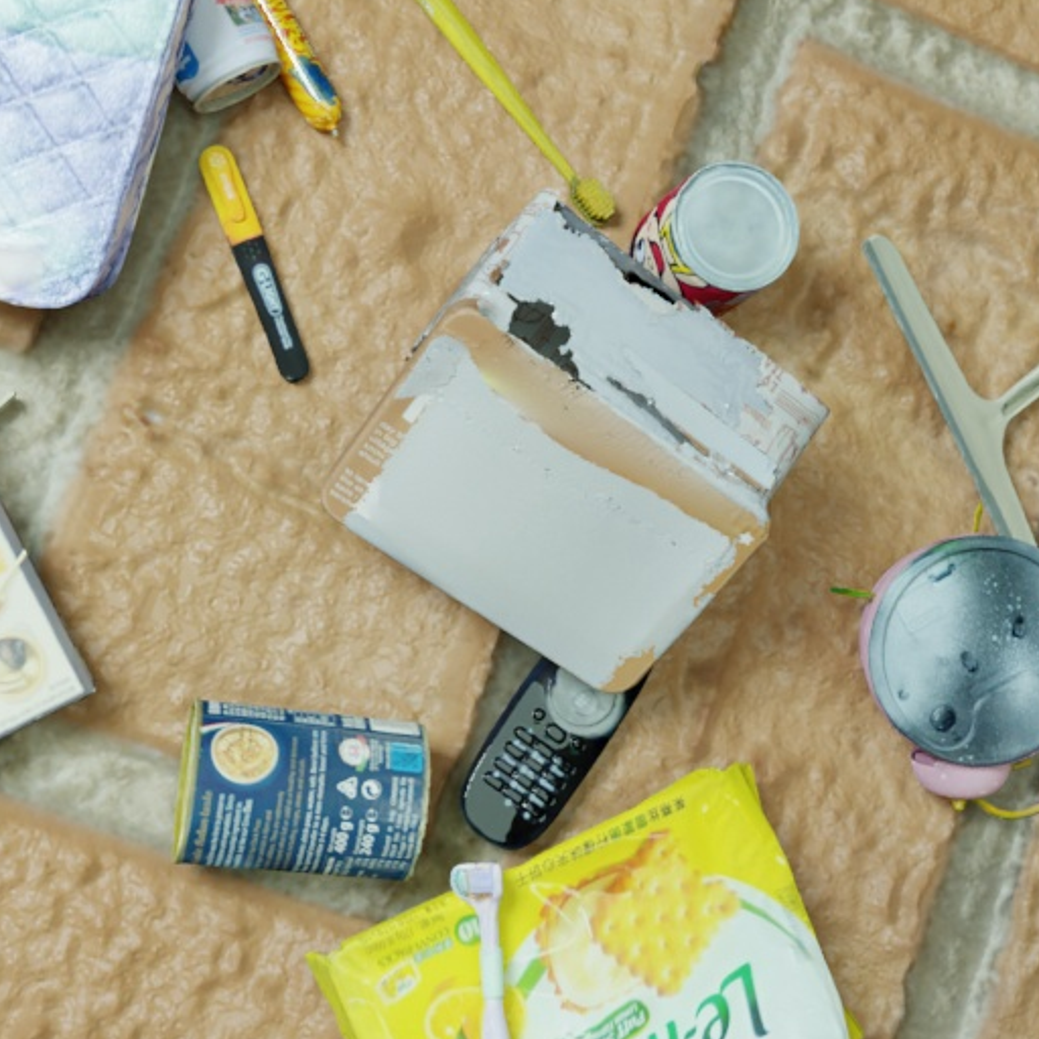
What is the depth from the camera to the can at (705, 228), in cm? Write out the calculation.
Opposite edges: (772, 175), (676, 291)
Physical size across the line of sight ≈ 7.6 cm
Apparent size = √((772 - 676)² + (291 - 175)²) = 151 px
Focal length ≈ 1860 px
Distance = focal length × physical size / apparent size = 1860 × 7.6 / 151 = 93.6 cm
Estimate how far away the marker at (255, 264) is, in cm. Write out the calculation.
Opposite edges: (209, 146), (303, 381)
Physical size across the line of sight ≈ 12.5 cm
Apparent size = √((303 - 209)² + (381 - 146)²) = 253 px
Distance = focal length × physical size / apparent size = 1860 × 12.5 / 253 = 91.9 cm
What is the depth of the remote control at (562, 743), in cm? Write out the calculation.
Opposite edges: (468, 825), (642, 680)
Physical size across the line of sight ≈ 11.3 cm
Apparent size = √((642 - 468)² + (825 - 680)²) = 226 px
Distance = focal length × physical size / apparent size = 1860 × 11.3 / 226 = 93.0 cm
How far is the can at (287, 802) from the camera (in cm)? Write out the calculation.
Opposite edges: (181, 781), (429, 807)
Physical size across the line of sight ≈ 11.6 cm
Apparent size = √((429 - 181)² + (807 - 781)²) = 249 px
Distance = focal length × physical size / apparent size = 1860 × 11.6 / 249 = 86.7 cm
